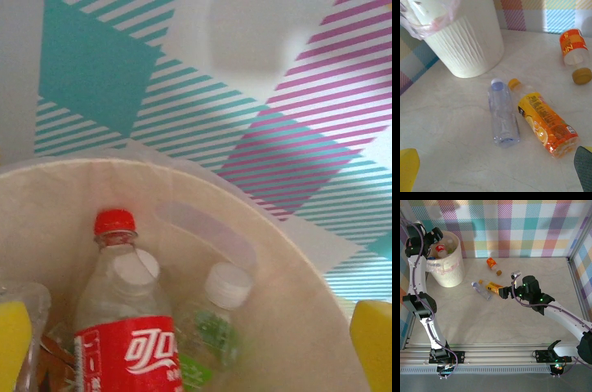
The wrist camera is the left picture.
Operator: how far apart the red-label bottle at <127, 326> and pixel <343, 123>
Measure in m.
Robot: 0.209
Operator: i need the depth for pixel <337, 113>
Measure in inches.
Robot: 9.5
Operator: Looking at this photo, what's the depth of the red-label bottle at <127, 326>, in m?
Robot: 0.181
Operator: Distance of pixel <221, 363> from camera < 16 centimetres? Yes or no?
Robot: No.
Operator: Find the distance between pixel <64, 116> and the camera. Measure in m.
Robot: 0.286
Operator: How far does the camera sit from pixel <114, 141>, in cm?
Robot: 29.5
